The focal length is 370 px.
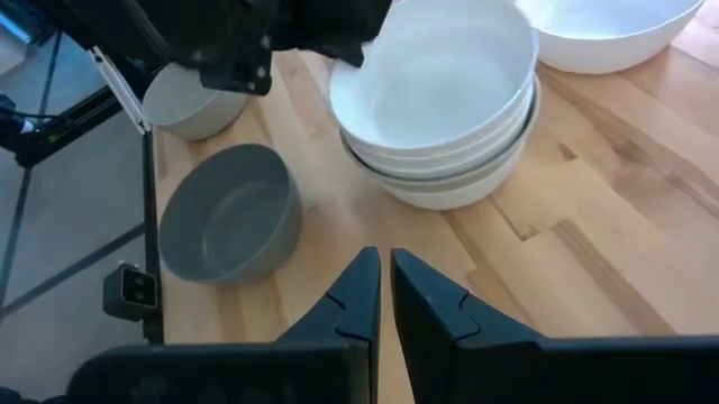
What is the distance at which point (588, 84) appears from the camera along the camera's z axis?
363 millimetres

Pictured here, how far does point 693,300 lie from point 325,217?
309 millimetres

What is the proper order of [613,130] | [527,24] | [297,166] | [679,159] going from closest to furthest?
[527,24]
[679,159]
[613,130]
[297,166]

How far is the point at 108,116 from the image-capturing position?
0.682 metres

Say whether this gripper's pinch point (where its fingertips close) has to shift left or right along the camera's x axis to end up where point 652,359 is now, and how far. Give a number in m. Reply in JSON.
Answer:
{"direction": "right", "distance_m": 0.019}

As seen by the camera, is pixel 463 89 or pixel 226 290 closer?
pixel 463 89

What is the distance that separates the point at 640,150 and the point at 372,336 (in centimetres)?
35.7

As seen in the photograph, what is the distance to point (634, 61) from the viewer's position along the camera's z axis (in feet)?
1.113

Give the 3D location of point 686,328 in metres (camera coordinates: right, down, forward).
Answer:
(0.223, 0.086, 0.246)

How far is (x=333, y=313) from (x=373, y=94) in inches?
10.95

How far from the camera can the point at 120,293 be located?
36.8 centimetres

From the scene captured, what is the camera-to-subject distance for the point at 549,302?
0.281m

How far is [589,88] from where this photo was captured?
36.1cm

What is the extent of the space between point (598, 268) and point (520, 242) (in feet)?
0.192

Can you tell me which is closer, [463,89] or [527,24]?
[527,24]

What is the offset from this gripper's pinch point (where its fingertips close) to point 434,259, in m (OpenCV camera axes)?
(0.058, 0.034, 0.221)

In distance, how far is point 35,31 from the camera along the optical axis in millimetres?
3581

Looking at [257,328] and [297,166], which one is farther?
[297,166]

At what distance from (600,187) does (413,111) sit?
0.568 ft

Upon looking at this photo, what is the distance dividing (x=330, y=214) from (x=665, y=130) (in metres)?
0.317

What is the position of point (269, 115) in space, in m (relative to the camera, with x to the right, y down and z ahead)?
(-0.125, -0.121, 0.511)

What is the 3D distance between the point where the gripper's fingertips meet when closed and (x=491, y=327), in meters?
0.048

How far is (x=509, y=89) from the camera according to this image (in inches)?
10.53

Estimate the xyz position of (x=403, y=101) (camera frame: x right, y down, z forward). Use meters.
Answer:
(0.039, -0.085, 0.312)

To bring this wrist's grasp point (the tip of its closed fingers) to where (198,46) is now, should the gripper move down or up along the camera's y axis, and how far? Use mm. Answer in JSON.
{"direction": "up", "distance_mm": 95}

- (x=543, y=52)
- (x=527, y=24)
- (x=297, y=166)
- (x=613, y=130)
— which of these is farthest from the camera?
(x=297, y=166)

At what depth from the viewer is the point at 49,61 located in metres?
3.258
